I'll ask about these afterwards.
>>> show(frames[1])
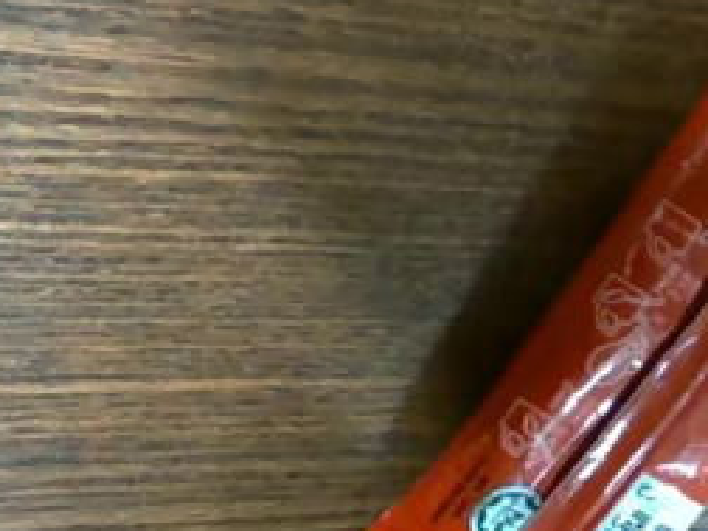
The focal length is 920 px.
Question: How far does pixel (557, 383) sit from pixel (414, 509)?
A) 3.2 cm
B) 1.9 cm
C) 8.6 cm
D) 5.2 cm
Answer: B

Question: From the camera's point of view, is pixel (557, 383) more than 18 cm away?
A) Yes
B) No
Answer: B

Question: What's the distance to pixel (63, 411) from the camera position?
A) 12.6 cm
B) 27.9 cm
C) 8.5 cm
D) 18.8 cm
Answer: C

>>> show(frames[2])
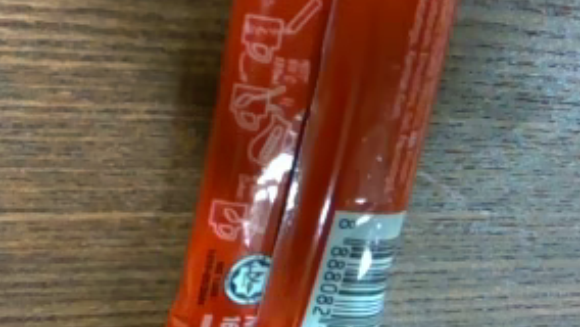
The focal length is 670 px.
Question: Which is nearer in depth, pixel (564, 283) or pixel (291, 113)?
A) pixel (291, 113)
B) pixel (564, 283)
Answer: A

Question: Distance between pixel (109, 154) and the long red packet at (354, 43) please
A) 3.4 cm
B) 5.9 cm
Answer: A

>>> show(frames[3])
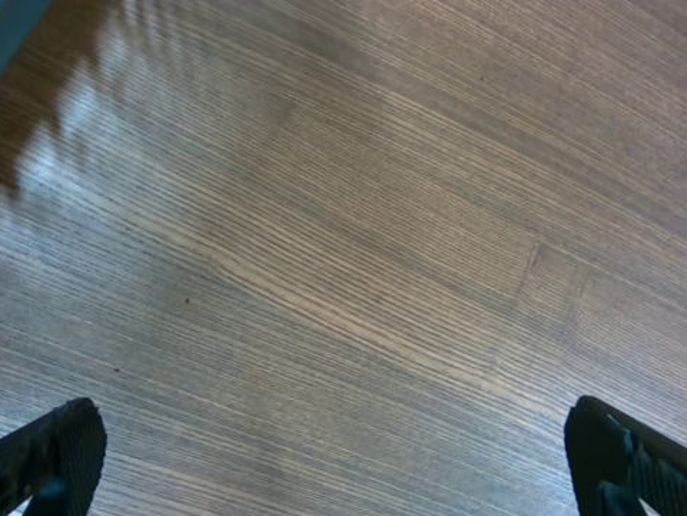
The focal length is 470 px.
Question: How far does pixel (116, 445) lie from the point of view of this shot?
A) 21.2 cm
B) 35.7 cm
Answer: A

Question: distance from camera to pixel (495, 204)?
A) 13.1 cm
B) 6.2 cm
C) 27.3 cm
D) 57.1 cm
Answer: C

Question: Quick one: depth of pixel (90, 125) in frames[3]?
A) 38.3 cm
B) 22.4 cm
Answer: B

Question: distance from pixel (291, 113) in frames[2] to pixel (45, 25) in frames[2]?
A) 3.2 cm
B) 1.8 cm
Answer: A

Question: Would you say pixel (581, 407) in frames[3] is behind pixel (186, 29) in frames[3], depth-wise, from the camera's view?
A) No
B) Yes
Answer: A

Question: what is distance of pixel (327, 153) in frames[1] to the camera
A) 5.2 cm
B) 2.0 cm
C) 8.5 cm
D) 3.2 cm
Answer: C

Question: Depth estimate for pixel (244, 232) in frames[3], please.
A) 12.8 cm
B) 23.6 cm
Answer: B

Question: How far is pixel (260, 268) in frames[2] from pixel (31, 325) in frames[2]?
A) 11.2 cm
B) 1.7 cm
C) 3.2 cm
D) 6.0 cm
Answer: C

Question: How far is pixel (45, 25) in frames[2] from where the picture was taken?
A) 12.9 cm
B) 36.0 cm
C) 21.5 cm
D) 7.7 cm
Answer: D

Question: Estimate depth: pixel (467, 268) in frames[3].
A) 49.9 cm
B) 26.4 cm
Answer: B

